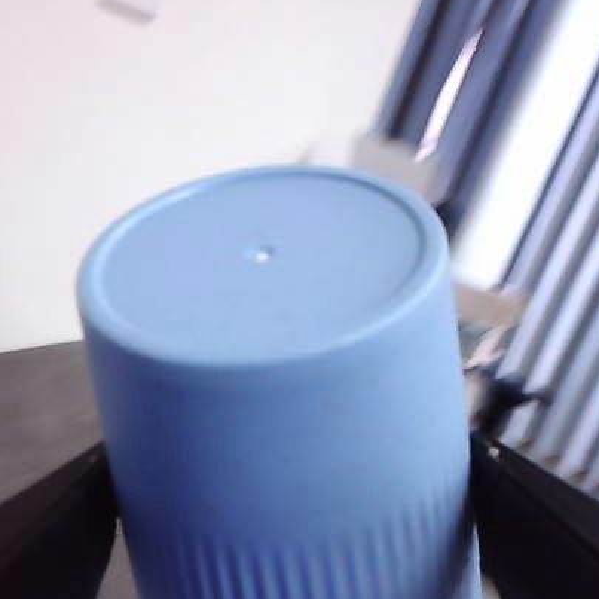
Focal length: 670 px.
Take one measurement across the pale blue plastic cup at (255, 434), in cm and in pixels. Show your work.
Real size ≈ 5.6 cm
Opposite edges: (105, 452), (466, 410)
Size in the image = √((466 - 105)² + (452 - 410)²) = 363 px
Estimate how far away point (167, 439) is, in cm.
8.9
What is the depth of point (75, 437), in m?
0.800
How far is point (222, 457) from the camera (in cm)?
8.7
